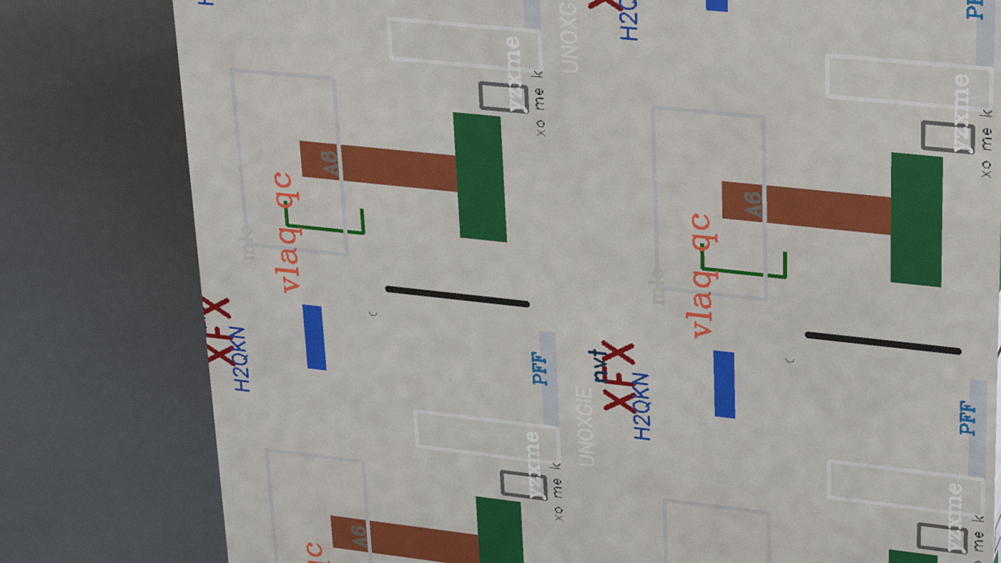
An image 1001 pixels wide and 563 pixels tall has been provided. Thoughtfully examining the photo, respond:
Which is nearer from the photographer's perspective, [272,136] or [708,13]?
[708,13]

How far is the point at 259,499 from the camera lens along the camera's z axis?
2.818ft

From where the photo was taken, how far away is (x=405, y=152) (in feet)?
2.618

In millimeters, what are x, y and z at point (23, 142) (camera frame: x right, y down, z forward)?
(-182, -53, 1266)

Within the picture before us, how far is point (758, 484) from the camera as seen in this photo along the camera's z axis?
2.651 feet

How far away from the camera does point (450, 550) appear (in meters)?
0.847

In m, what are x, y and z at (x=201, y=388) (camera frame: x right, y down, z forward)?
(-0.098, 0.035, 1.083)

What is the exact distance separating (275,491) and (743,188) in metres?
0.161

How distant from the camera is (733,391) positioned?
79.9 cm

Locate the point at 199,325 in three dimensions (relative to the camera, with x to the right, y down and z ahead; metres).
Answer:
(-0.102, 0.015, 1.123)

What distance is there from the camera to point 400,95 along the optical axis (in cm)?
79.1

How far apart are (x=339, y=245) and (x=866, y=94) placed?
14.2 cm

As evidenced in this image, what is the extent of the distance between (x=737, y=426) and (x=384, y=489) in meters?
0.098

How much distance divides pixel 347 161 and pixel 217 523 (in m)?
0.231

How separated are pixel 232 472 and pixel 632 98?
0.161 meters

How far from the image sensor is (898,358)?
780mm

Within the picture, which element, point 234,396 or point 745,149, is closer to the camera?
point 745,149

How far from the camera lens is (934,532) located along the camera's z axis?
798 mm

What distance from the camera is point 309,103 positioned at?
0.800 meters

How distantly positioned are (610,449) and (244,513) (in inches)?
4.17
